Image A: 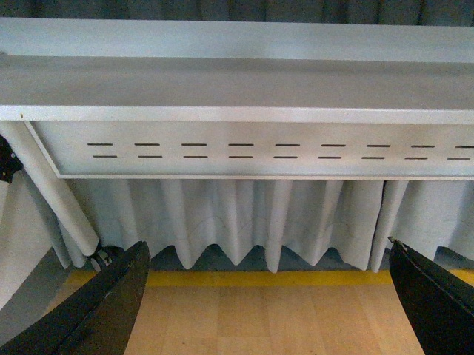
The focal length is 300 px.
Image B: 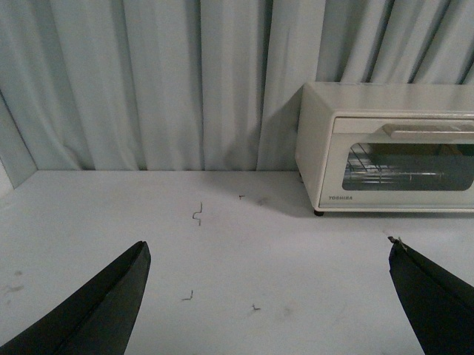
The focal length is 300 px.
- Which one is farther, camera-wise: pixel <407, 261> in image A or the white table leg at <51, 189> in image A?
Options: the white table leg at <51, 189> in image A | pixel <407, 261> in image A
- the white table leg at <51, 189> in image A
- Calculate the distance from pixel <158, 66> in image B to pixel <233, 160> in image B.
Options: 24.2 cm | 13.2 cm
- 24.2 cm
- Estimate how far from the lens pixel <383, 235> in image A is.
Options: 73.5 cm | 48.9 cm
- 73.5 cm
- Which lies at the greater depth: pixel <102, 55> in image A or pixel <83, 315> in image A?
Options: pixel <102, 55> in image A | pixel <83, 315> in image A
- pixel <102, 55> in image A
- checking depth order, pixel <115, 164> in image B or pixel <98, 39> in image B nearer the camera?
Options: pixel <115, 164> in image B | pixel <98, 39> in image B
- pixel <98, 39> in image B
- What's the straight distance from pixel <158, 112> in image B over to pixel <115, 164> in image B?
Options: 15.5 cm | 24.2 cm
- 15.5 cm
